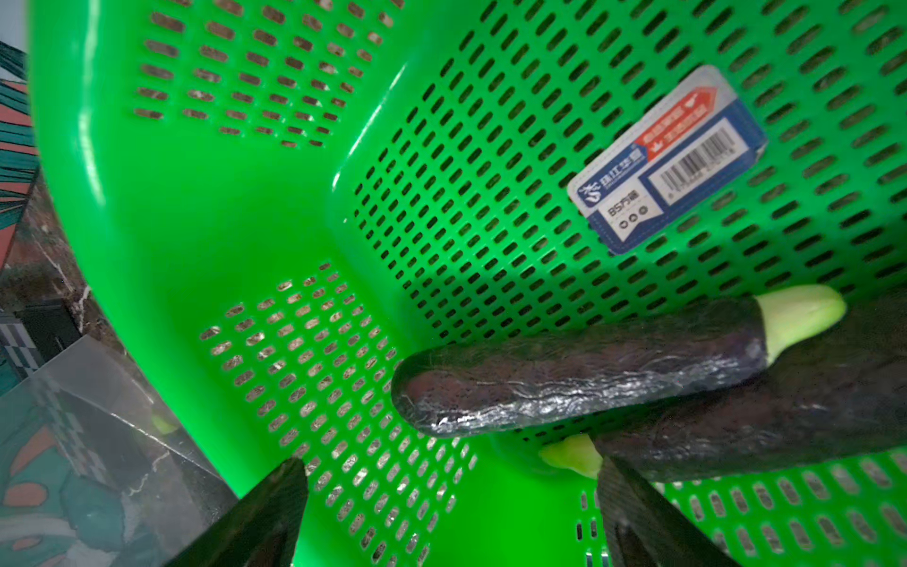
is it lined up with the green basket at (196, 196) within 5 centimeters or not
Return a boolean. False
Would a 4 centimeters advance of the TCP along its approach vector fall short of the green basket at (196, 196)? Return a boolean. True
Gripper pointing at the eggplant at (579, 378) with under 3 centimeters of offset from its axis? Return a boolean. False
How far does the hand have to reach forward to get level with the eggplant at (579, 378) in centimetres? Answer in a sentence. That'd be 3.0 centimeters.
